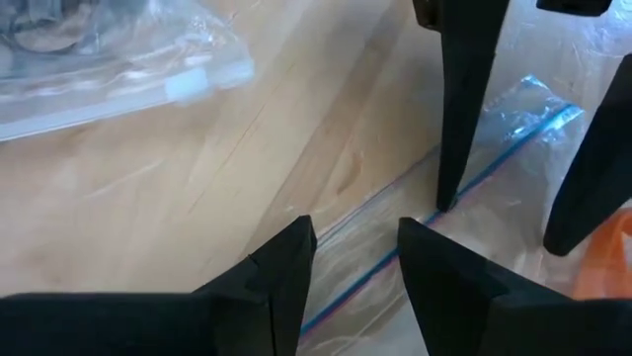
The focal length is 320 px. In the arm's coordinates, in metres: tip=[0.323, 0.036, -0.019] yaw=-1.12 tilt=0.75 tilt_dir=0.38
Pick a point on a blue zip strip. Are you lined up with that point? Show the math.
Blue zip strip: at (547, 123)
Going straight down, the gripper lands at: (343, 244)
Offset right in the image ≈ 0.098 m
Offset up in the image ≈ 0.057 m
Image right, in the arm's axes = (cos(yaw), sin(yaw)) = (cos(-1.12), sin(-1.12)) = (0.436, -0.900)
Image up, in the arm's axes = (-sin(yaw), cos(yaw)) = (0.900, 0.436)
Move = offset right × image right + offset up × image up = 0.098 × (0.436, -0.900) + 0.057 × (0.900, 0.436) = (0.094, -0.063) m
Target = tip + move = (0.323, 0.036) + (0.094, -0.063) = (0.417, -0.027) m
Distance to move = √(0.094² + (-0.063)²) = 0.113 m
Lined up (within 0.02 m)? 0.113 ≥ 0.02, so no
